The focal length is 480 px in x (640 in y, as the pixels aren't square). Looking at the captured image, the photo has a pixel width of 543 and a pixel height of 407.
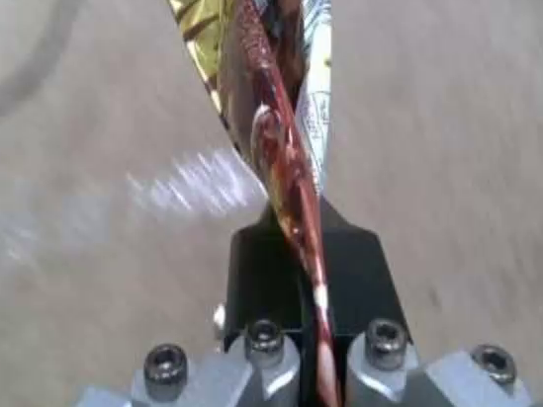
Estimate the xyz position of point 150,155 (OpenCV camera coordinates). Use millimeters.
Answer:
(-114, -34, 450)

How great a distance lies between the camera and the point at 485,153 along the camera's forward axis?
439 mm

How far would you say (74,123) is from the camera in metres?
0.467

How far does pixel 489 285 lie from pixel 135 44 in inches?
15.04

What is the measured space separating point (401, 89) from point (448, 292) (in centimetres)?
16.1

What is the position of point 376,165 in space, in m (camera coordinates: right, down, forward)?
(0.094, -0.026, 0.440)

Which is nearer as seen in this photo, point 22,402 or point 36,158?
point 22,402

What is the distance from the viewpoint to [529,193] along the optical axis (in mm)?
420

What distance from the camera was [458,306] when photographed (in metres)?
0.385

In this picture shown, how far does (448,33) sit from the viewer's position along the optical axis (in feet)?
1.632

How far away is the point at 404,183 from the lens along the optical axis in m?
0.431

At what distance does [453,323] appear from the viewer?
0.380m

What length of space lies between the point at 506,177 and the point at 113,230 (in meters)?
0.348

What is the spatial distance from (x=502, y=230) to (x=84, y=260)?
0.355 metres

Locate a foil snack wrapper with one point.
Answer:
(253, 11)

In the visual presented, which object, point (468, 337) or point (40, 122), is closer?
point (468, 337)

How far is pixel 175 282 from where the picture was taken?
40.4 centimetres
